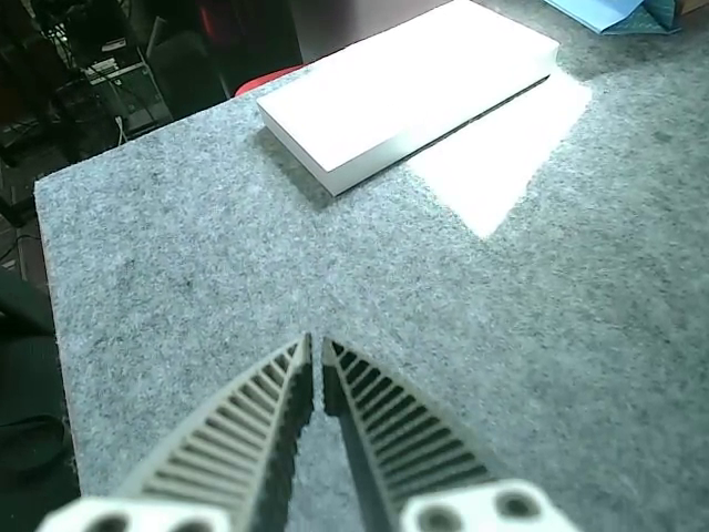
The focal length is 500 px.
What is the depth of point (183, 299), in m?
0.28
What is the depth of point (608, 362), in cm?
22.4
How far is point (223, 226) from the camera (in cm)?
31.4
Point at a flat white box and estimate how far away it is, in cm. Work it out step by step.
Location: (409, 83)
Edge pixels: (288, 150), (515, 23)
Span in the image = √((515 - 288)² + (150 - 23)²) = 260 px
Real span ≈ 19.0 cm
Depth = focal length · real span / span in the image = 500 · 19.0 / 260 = 36.5 cm
